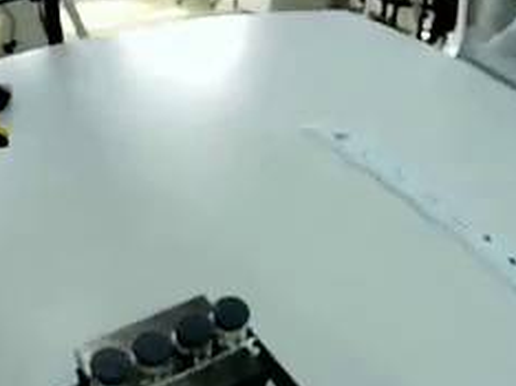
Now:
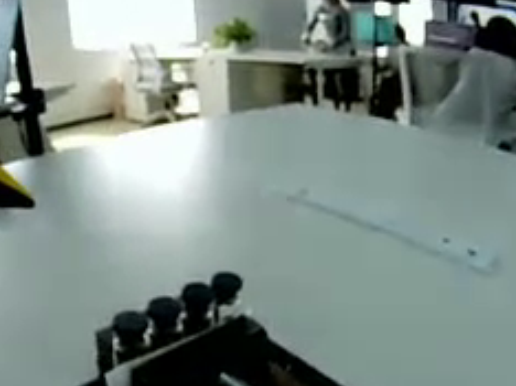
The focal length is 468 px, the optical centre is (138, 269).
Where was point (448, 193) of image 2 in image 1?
[497, 167]
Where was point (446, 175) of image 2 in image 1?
[497, 141]
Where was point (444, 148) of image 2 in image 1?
[498, 109]
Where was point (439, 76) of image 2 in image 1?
[497, 5]
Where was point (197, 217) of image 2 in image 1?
[213, 154]
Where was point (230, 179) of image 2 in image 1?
[262, 106]
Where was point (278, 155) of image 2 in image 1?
[320, 80]
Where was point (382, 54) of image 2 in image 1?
out of view
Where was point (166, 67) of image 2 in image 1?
out of view
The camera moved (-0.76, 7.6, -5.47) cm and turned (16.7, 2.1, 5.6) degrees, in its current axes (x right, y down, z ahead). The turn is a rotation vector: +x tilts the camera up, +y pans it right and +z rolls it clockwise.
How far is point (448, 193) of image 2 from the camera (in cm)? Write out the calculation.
In image 1: (497, 167)
Lens distortion: too large to triangulate
Estimated depth ≈ 55.1 cm
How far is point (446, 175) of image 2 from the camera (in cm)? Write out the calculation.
In image 1: (497, 141)
Lens distortion: too large to triangulate
Estimated depth ≈ 62.0 cm
